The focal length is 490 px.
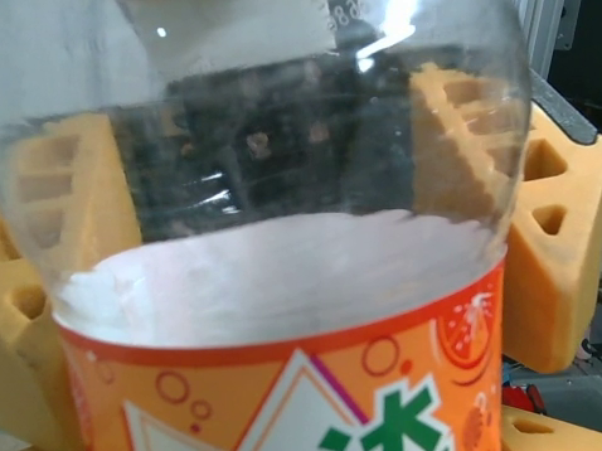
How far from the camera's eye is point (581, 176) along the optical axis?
7.8 centimetres

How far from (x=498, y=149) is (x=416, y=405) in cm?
3.3

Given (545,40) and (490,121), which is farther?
(545,40)

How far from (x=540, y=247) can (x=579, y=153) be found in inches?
1.03

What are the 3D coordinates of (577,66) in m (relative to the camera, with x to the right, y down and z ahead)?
(0.430, -0.248, 0.755)

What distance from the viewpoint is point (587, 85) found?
756mm

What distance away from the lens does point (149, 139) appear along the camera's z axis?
0.173ft

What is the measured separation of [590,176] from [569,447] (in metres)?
0.04

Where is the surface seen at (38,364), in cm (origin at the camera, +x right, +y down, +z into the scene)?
(-3.1, 1.6, 5.7)

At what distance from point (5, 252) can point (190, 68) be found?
0.05 m

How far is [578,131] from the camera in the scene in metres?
0.09

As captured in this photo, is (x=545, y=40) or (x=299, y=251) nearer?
(x=299, y=251)

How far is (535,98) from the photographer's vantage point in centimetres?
9.5

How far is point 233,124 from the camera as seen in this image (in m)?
0.05

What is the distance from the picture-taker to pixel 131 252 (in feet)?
0.17

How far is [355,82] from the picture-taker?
5.4 centimetres

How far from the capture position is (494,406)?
0.06 meters

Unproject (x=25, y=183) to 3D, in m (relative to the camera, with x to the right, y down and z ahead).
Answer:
(-0.032, -0.005, 0.058)

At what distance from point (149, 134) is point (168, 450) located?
0.107 ft

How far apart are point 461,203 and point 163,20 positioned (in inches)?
1.52
